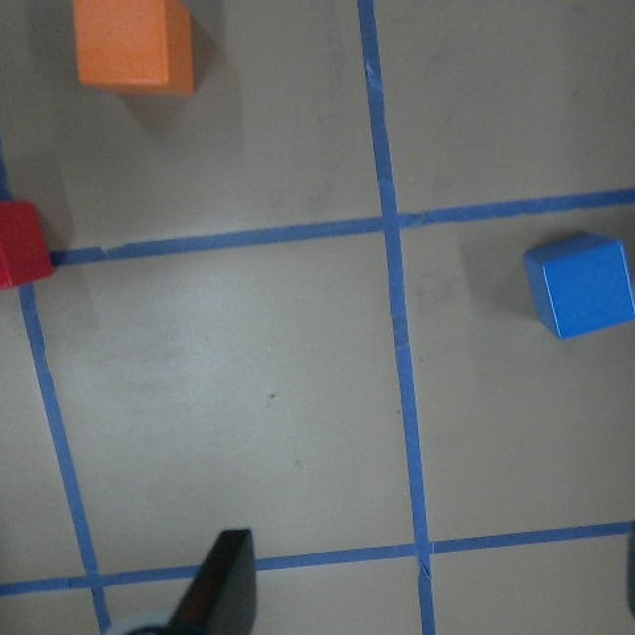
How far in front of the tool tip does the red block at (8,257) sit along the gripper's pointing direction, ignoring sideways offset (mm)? 210 mm.
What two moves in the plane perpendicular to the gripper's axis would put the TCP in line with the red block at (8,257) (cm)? 23.8 cm to the left and 7.0 cm up.
